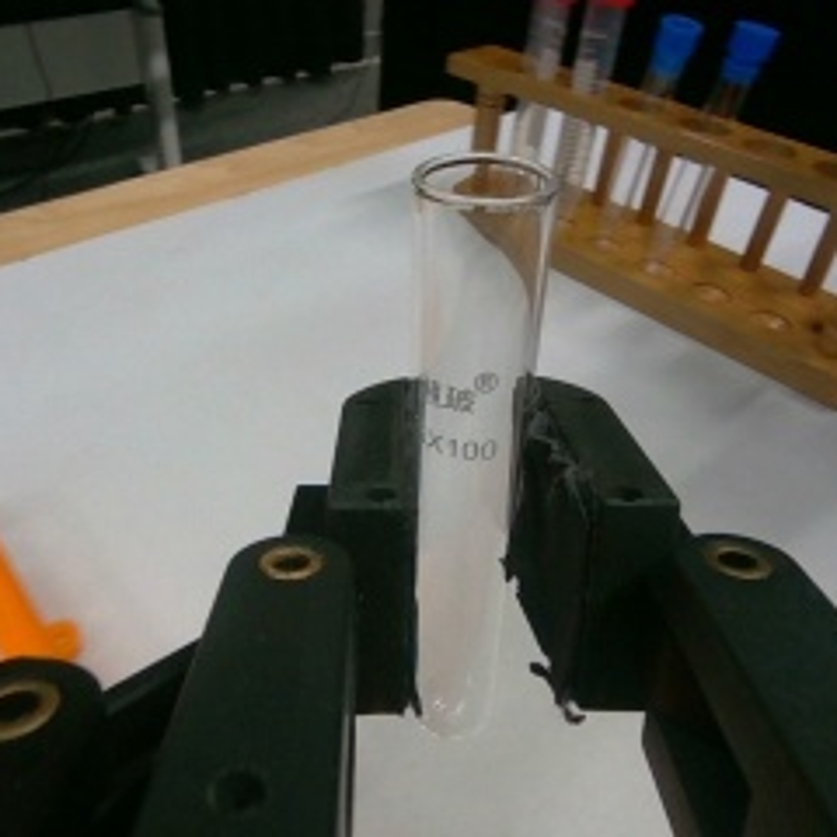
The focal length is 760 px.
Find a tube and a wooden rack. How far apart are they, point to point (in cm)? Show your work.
Tube: at (465, 406), depth: about 7.9 cm
Wooden rack: at (807, 333), depth: about 33.7 cm
Gap across the image: about 18.0 cm
Depth gap = 33.7 - 7.9 = 25.8 cm
Distance = sqrt(gap across the image^2 + depth gap^2) = sqrt(18.0^2 + 25.8^2) = 31.5 cm
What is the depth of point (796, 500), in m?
0.277
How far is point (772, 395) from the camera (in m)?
0.325
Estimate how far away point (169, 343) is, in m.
0.330
